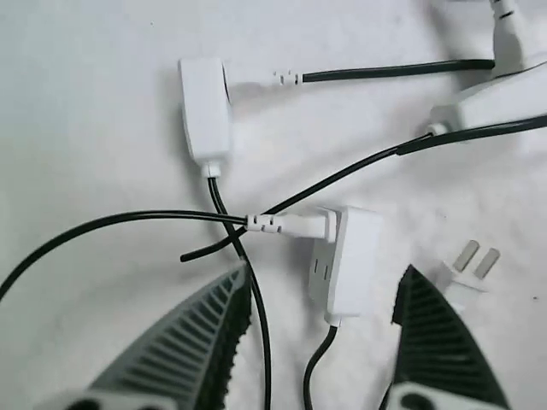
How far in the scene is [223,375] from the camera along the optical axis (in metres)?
0.09

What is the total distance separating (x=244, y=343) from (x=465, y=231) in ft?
0.36

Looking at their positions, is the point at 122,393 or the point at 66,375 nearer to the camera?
the point at 122,393

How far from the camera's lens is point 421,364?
0.09m

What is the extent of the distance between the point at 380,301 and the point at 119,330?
0.12m

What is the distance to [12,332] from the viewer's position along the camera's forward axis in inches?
7.57

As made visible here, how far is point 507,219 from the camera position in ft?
0.55

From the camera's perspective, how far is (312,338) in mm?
179

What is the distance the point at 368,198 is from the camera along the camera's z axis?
169 millimetres

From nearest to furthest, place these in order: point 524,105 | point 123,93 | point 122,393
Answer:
point 122,393, point 524,105, point 123,93

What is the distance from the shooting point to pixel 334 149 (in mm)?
168

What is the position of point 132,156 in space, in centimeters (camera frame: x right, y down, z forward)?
(-6.0, -2.0, 17.6)

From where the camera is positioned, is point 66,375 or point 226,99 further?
point 66,375

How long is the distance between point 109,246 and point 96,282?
0.063ft

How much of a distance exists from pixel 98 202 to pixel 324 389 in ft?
0.45

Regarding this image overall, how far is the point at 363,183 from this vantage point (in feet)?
0.55

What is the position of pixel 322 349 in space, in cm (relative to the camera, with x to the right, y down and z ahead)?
(2.6, 6.7, 17.4)

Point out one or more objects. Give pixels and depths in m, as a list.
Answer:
- socket block [350, 248]: 0.159 m
- two-prong plug [470, 263]: 0.170 m
